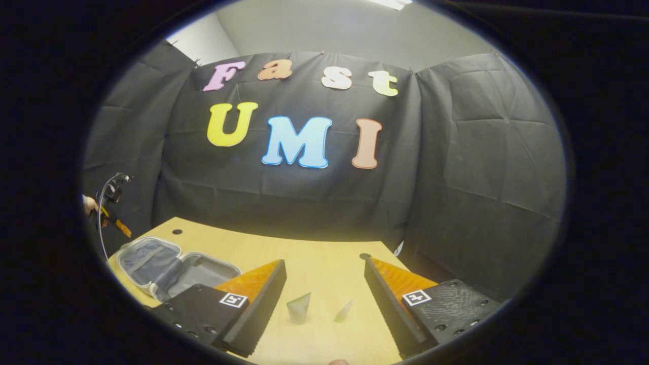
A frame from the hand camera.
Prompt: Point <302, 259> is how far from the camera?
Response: 58.0cm

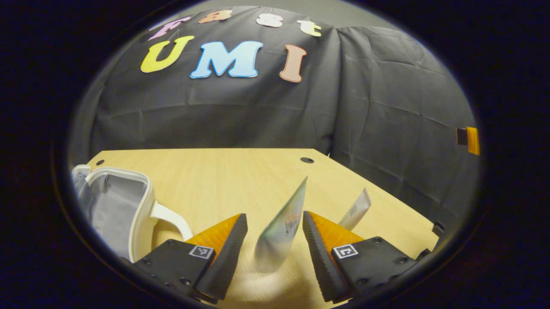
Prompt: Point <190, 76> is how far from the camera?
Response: 56.3cm

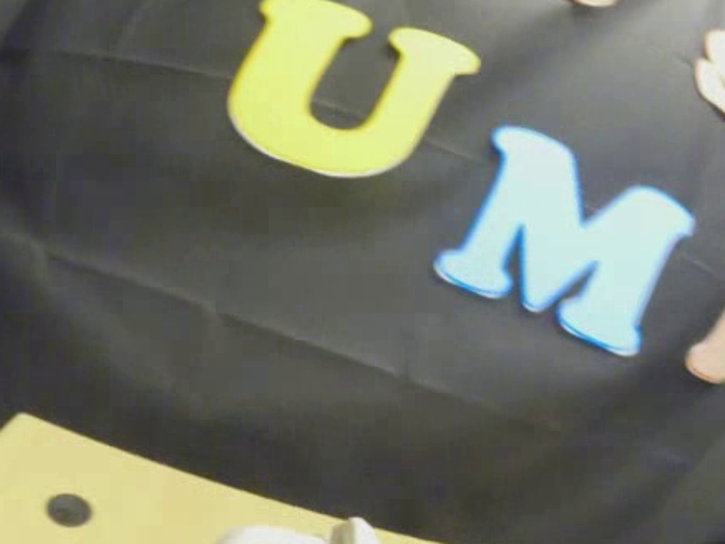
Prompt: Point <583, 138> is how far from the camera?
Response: 85.0cm

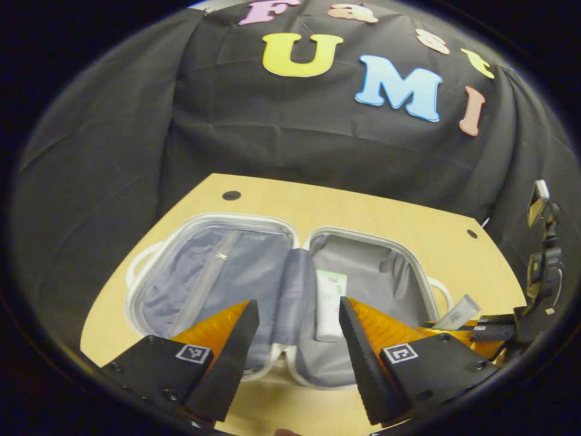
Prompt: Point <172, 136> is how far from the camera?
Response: 100.3cm

